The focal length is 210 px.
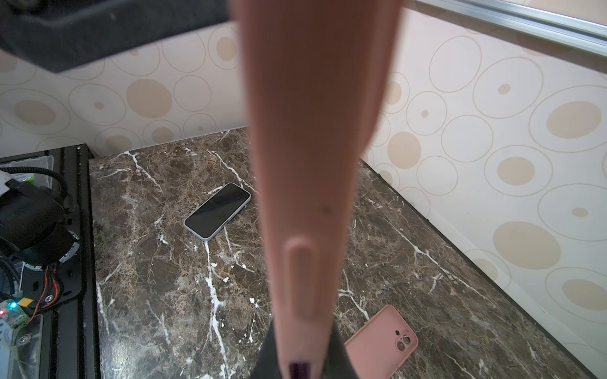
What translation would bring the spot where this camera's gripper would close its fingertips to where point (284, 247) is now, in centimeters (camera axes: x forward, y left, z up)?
(-5.9, 0.2, 4.1)

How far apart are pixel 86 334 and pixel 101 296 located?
5.3 cm

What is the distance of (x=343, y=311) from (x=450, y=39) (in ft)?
1.933

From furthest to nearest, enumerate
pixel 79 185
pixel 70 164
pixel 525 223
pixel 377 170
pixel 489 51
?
pixel 377 170 → pixel 70 164 → pixel 79 185 → pixel 525 223 → pixel 489 51

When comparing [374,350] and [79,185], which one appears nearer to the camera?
[374,350]

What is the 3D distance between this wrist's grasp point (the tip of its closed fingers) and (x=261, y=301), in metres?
0.340

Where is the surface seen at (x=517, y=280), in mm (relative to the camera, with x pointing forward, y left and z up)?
(492, -497, -203)

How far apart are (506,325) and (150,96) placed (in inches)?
39.05

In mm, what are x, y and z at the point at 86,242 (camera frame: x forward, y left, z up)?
(405, 414, -98)

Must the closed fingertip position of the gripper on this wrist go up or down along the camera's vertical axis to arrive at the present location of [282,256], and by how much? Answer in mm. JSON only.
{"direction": "up", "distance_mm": 39}

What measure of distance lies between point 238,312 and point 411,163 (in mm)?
572

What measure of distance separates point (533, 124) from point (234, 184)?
64.9 centimetres

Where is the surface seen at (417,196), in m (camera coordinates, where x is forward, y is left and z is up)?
(0.640, -0.344, -0.025)

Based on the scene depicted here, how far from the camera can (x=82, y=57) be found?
0.060m

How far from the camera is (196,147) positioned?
0.632 m

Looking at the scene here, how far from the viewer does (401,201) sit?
0.629 metres

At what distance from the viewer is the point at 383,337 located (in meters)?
0.384

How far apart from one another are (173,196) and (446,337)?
643mm

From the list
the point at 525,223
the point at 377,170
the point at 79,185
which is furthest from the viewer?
the point at 377,170

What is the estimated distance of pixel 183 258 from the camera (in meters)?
0.417

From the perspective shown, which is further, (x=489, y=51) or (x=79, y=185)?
(x=79, y=185)

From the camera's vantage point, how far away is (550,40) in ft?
1.101

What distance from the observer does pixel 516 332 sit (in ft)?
1.419

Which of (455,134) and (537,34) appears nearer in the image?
(537,34)

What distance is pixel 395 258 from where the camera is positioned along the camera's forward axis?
1.639ft

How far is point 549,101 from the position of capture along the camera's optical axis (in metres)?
0.378

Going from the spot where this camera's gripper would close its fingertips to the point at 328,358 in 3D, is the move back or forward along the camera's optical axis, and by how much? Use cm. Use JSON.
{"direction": "back", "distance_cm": 3.1}
